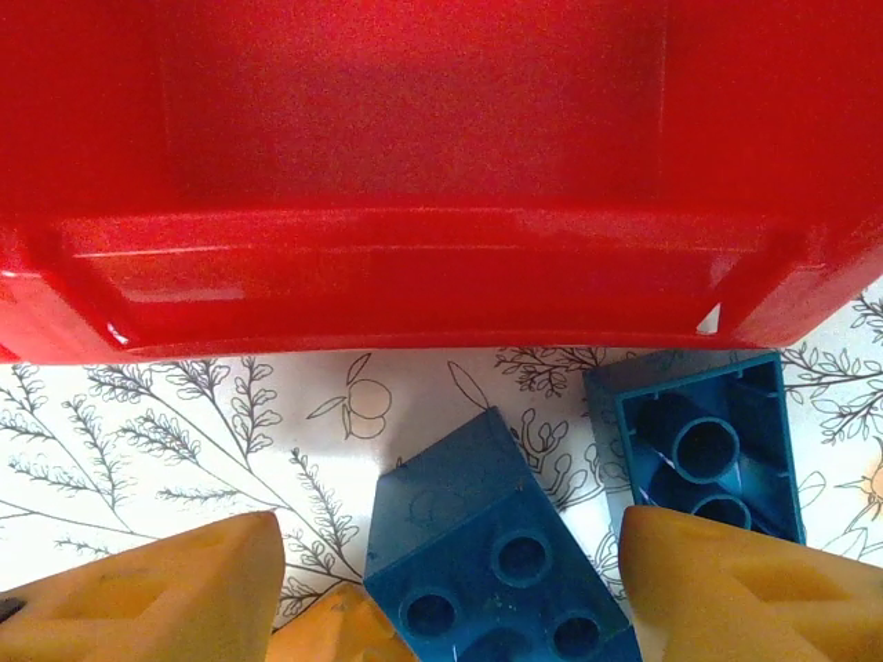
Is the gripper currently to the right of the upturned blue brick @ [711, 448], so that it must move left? no
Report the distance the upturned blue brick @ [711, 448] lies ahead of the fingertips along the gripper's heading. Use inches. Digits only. 0.6
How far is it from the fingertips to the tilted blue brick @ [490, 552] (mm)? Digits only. 15
